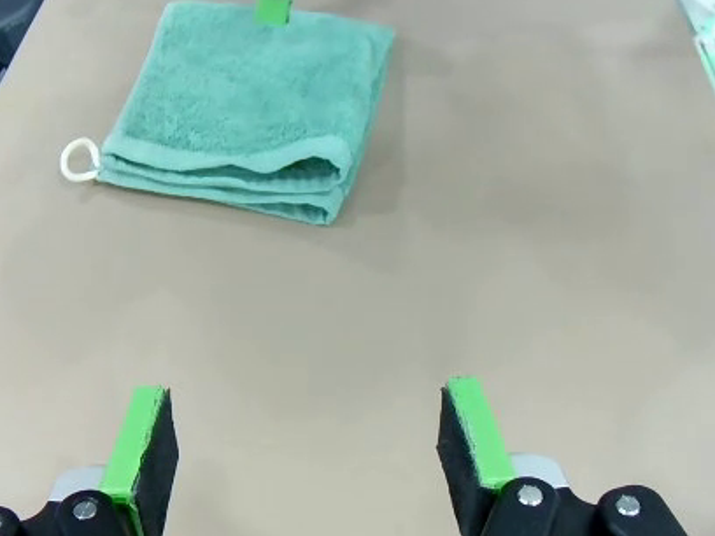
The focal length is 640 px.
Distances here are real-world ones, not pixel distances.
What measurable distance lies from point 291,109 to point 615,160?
0.778 feet

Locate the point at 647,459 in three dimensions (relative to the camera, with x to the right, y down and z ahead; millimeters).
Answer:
(170, 112, 334)

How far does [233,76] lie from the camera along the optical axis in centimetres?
45.0

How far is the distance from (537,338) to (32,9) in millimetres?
1267

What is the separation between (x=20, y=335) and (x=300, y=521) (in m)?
0.200

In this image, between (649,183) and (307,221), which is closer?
(307,221)

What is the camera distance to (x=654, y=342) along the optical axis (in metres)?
0.368

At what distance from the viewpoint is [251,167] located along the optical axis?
397 millimetres

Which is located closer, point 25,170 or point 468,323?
point 468,323

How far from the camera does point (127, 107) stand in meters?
0.429

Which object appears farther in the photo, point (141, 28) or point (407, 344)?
point (141, 28)

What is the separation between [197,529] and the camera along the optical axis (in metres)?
0.305

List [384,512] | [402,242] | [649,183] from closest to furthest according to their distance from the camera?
[384,512]
[402,242]
[649,183]

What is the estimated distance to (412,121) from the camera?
43.7 centimetres

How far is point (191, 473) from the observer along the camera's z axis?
12.56 inches

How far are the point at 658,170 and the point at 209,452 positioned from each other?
0.361 m

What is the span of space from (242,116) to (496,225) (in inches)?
7.45

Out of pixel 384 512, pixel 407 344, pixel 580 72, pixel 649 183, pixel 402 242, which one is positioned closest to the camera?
pixel 384 512

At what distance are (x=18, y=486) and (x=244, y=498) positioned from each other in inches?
5.09

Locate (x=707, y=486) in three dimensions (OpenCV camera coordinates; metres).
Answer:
(0.210, 0.131, 0.326)

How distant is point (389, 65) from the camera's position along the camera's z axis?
465 millimetres

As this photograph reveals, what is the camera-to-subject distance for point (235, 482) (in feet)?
1.046

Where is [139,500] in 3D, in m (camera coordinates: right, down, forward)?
(-0.038, 0.042, 0.104)
